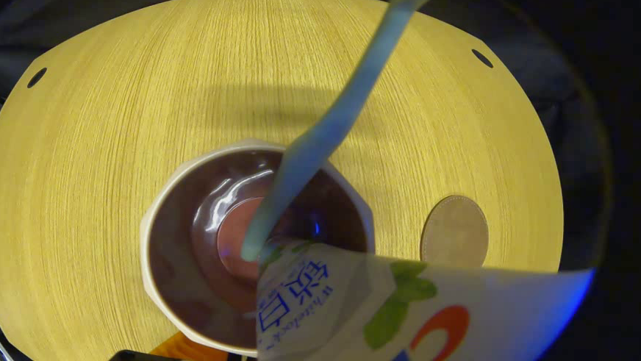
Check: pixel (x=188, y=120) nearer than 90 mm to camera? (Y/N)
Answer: N
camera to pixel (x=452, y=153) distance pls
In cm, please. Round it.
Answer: 28 cm, roughly.
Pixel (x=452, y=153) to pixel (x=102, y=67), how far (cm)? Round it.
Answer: My estimate is 54 cm.
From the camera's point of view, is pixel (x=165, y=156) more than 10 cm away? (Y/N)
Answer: Y
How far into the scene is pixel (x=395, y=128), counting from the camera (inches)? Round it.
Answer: Approximately 11 in.
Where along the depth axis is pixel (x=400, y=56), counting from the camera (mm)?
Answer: Close to 320 mm.
